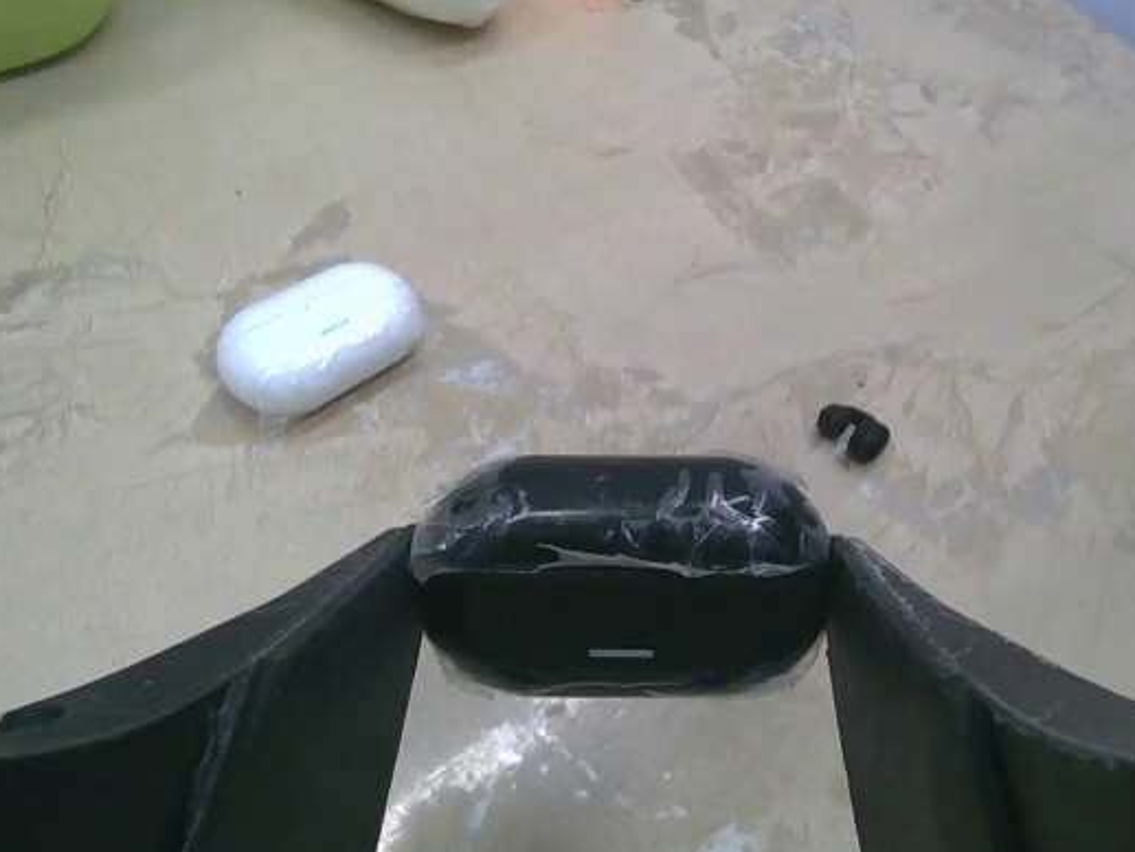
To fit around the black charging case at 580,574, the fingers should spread 3.7 cm.
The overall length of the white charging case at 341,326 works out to 6.6 cm.
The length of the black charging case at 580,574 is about 6.2 cm.
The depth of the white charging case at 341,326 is 27.3 cm.
